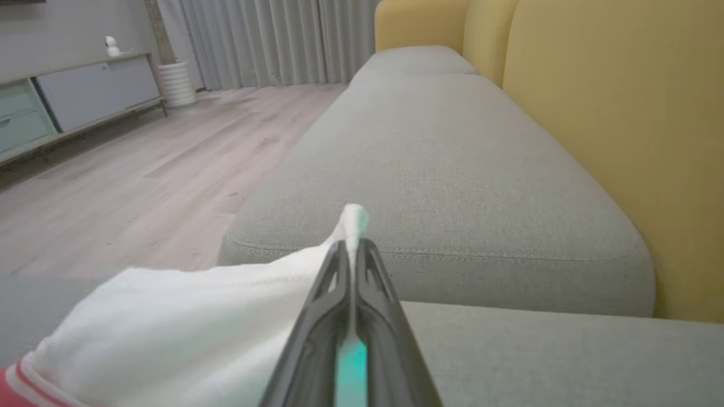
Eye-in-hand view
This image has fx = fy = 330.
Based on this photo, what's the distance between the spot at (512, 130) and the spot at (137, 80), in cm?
Between the spot at (512, 130) and the spot at (137, 80), the distance is 272.5 centimeters.
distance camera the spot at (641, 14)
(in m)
The camera sees the spot at (641, 14) at a depth of 0.460 meters.
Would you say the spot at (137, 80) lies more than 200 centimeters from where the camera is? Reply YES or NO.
YES
